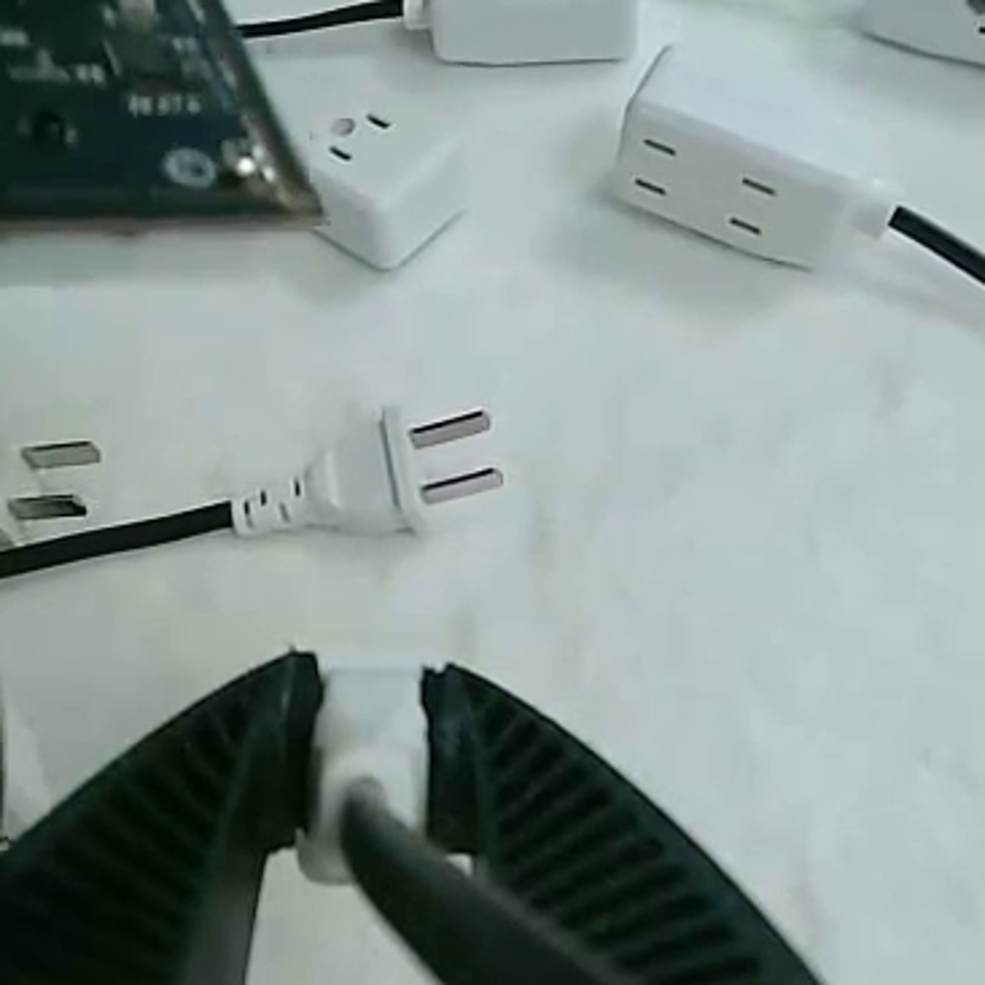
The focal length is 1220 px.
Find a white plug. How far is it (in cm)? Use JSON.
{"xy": [722, 162], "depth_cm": 24.0}
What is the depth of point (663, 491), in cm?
22.6
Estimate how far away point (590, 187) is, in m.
0.26
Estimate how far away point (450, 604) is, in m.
0.22
